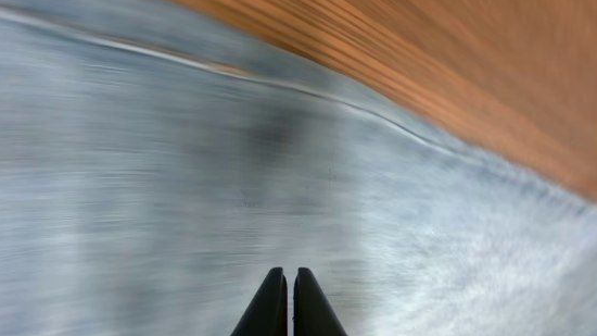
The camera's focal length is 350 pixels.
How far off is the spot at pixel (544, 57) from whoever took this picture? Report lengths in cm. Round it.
It's about 20 cm away.
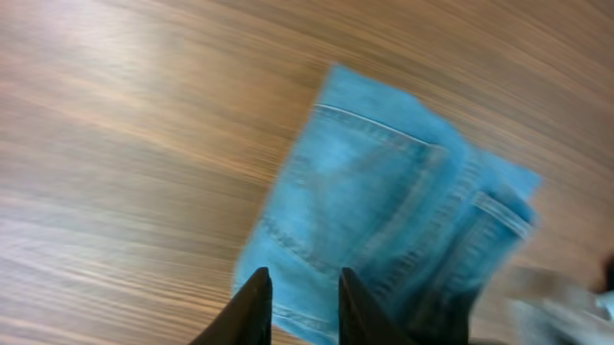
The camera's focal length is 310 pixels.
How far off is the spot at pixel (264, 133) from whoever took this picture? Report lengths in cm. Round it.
It's about 29 cm away.
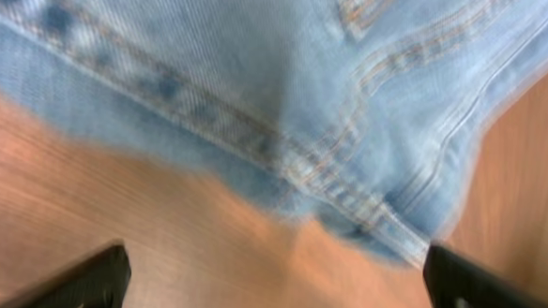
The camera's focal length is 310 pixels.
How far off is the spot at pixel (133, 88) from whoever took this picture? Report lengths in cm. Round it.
It's about 12 cm away.
